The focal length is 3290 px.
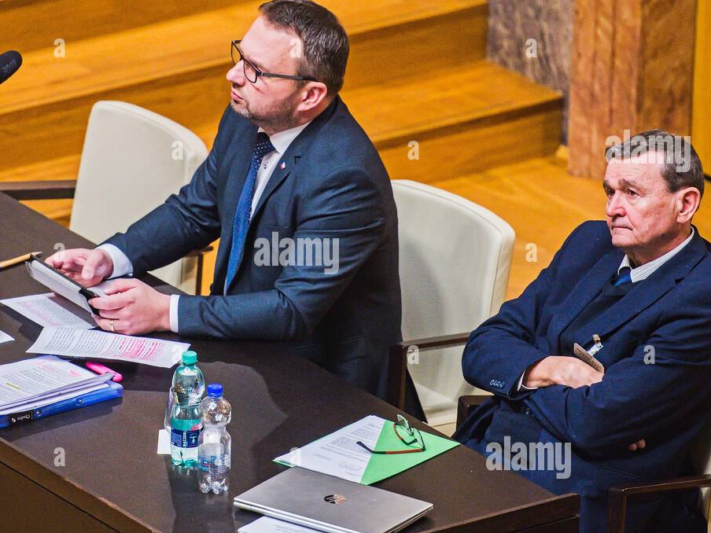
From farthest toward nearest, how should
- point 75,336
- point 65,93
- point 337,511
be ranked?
1. point 65,93
2. point 75,336
3. point 337,511

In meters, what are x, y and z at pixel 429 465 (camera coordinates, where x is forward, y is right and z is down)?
(5.91, 0.13, 0.36)

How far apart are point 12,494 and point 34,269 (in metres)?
1.44

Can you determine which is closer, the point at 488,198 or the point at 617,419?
the point at 617,419

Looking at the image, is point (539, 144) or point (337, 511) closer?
point (337, 511)

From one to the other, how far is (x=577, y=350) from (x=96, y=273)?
1.24 metres

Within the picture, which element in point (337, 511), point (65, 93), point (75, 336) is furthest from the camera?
point (65, 93)

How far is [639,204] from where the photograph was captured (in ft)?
21.2

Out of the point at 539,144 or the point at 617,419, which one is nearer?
the point at 617,419

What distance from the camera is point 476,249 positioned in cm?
749

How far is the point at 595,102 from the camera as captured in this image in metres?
12.5

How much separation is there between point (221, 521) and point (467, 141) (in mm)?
7295

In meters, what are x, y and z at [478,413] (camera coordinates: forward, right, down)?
(7.00, 0.26, 0.31)

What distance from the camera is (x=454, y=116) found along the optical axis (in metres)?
12.5

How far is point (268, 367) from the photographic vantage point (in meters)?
6.65

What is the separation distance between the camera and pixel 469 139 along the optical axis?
12.6m

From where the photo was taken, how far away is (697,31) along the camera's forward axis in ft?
40.2

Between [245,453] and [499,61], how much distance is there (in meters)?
7.58

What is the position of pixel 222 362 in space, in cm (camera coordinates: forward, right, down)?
(667, -27, 19)

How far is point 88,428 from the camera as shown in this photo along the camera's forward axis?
6.05 meters

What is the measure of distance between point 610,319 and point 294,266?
78 centimetres

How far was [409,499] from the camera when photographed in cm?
554

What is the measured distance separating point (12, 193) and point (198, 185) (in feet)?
3.55
